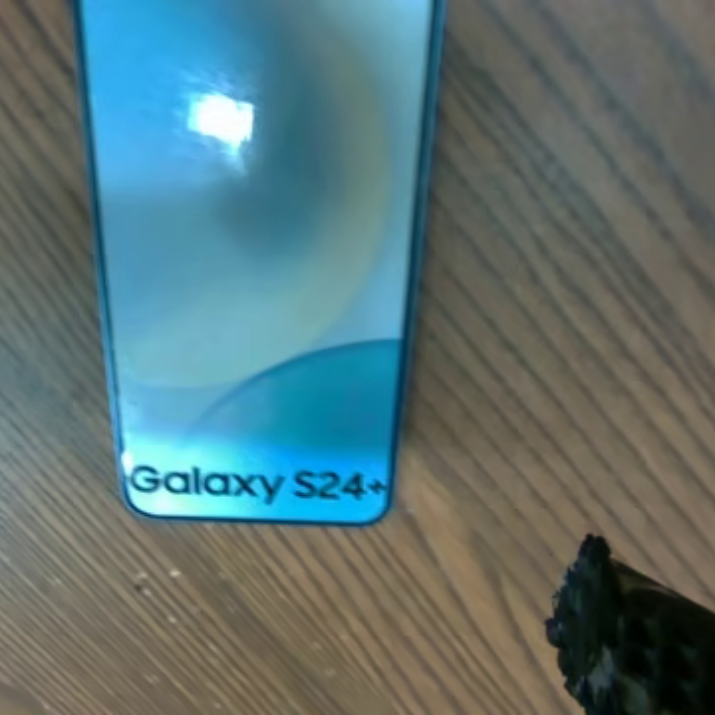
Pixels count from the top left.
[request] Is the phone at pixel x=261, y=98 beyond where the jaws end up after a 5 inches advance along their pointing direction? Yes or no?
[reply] No.
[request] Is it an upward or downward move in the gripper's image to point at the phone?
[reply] Up.
